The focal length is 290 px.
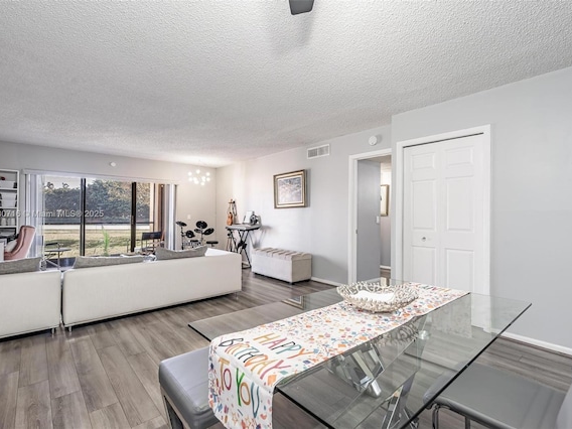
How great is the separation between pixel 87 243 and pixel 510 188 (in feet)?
25.7

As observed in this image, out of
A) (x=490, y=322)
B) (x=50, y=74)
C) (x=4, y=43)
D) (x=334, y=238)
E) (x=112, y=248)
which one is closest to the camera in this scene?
(x=490, y=322)

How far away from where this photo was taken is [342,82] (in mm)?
2790

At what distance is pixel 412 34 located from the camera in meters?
2.03

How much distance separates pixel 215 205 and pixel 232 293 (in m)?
4.29

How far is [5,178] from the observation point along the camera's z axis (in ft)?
18.1

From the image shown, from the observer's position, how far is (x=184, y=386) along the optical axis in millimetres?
1330

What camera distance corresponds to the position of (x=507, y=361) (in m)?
2.35

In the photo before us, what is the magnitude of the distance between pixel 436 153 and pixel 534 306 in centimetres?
182

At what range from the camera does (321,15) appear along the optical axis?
1880mm

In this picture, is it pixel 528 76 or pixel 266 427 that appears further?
pixel 528 76

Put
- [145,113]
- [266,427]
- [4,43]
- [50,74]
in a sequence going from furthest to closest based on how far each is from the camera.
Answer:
[145,113] → [50,74] → [4,43] → [266,427]

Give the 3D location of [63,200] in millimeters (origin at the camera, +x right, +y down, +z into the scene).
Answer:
(-4784, -295, 6472)

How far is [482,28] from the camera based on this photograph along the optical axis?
1948mm

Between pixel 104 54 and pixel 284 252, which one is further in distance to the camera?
pixel 284 252

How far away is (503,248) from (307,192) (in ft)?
10.5

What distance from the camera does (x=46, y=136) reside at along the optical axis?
5.03 metres

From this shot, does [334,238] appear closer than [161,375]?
No

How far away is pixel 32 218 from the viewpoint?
5932 mm

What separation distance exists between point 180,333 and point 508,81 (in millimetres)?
4055

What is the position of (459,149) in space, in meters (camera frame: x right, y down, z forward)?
(1.94, -0.72, 3.15)

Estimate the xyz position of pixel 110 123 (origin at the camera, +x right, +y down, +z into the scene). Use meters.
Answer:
(-2.50, -1.30, 4.24)

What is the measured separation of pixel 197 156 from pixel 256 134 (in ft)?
8.00
